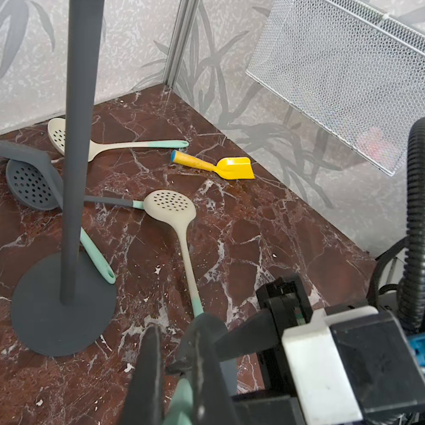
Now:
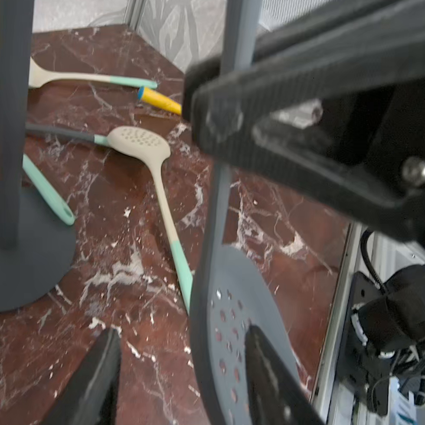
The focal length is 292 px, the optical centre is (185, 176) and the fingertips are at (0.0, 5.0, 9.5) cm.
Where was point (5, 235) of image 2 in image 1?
[66, 293]
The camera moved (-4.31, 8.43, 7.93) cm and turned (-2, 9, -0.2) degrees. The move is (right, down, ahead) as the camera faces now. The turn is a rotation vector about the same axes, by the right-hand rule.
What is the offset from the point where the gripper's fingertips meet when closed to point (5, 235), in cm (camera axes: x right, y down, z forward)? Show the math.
Same point in image 1: (66, 293)
Lens distortion: small, but non-square pixels can throw off triangulation
Estimated depth ≈ 29.4 cm
Right of the camera ≈ -18.1 cm
Down from the camera ≈ 5.6 cm
From the fingertips = (right, down, depth) - fingertips = (-18.1, 5.6, 29.4) - (0.0, 5.0, 9.5) = (-18.1, 0.6, 19.9) cm
Between the fingers? no
